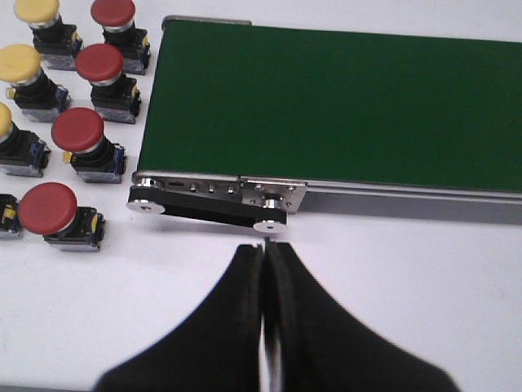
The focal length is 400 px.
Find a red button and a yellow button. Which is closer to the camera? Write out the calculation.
Red button: at (47, 207), depth ≈ 28.0 cm
Yellow button: at (20, 59), depth ≈ 32.5 cm
Compare the depths: 28.0 < 32.5
Answer: red button
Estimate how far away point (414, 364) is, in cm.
6.1
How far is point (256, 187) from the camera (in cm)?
30.4
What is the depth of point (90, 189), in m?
0.364
